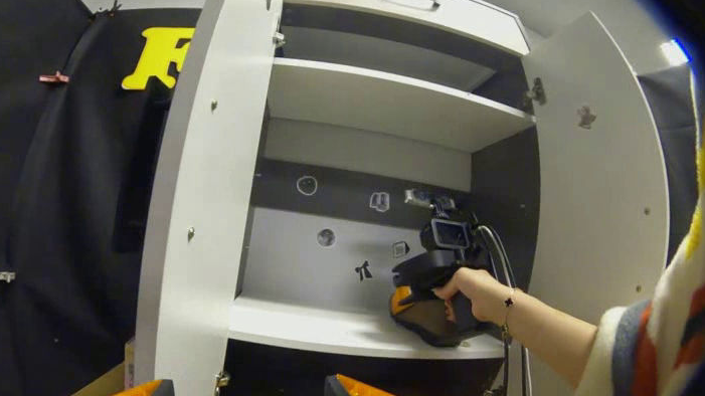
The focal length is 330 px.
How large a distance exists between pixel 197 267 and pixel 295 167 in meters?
0.52

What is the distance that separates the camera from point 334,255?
699 mm

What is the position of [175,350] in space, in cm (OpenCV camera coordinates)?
(-11.6, 12.1, 17.3)

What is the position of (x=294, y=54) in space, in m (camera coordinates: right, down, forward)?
(-0.114, -0.400, 0.711)

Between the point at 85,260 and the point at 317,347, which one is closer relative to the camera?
the point at 317,347

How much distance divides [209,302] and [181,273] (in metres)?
0.09

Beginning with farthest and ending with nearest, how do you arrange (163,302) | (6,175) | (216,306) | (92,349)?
(92,349) > (6,175) > (216,306) > (163,302)

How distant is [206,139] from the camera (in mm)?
198

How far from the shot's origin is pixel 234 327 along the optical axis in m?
0.38

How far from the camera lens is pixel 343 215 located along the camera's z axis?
0.71 m

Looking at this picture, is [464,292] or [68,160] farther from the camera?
[68,160]

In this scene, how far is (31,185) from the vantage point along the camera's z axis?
0.58m

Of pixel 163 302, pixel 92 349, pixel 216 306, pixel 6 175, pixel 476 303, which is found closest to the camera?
pixel 163 302

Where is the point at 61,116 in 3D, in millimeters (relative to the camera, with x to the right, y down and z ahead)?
(-869, -341, 675)

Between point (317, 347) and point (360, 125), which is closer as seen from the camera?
point (317, 347)

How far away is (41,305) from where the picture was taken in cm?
55.9

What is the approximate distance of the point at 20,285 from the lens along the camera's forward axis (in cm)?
51.8

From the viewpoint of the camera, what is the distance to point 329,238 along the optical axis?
0.70m

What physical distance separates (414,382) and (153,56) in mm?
1359

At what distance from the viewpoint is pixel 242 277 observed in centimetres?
62.9

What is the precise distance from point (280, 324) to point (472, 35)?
2.302 feet

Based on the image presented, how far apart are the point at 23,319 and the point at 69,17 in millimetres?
1226

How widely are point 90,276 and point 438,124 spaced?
1041 millimetres
